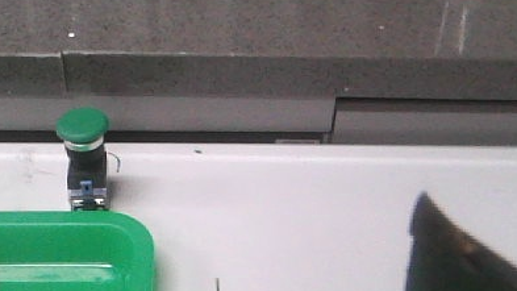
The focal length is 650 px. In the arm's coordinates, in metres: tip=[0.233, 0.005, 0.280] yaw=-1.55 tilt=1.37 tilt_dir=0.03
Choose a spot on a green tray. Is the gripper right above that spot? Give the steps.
Green tray: at (73, 270)
Going straight down, the gripper lands: below the image
Gap right in the image: about -0.091 m
Gap up in the image: about 0.235 m
Image right, in the arm's axes = (cos(yaw), sin(yaw)) = (cos(-1.55), sin(-1.55)) = (0.021, -1.000)
Image up, in the arm's axes = (-sin(yaw), cos(yaw)) = (1.000, 0.021)
Move = gap right * image right + gap up * image up = -0.091 * (0.021, -1.000) + 0.235 * (1.000, 0.021) = (0.233, 0.096) m
Goal = tip + move = (0.233, 0.005) + (0.233, 0.096) = (0.466, 0.101) m
Length of the move = sqrt(0.233^2 + 0.096^2) = 0.252 m
Lined up (within 0.02 m)? 0.252 >= 0.02, so no
